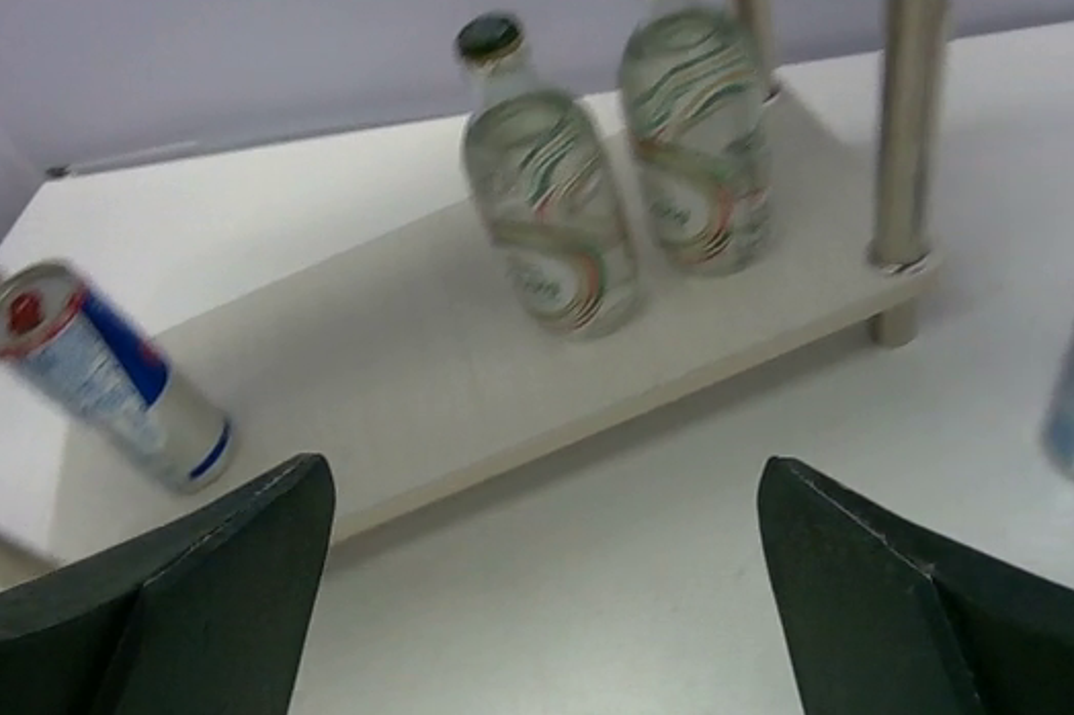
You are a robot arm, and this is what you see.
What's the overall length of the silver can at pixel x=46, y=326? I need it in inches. 5.3 in
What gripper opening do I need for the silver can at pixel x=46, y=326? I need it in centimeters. 4.8 cm
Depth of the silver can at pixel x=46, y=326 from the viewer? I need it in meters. 0.338 m
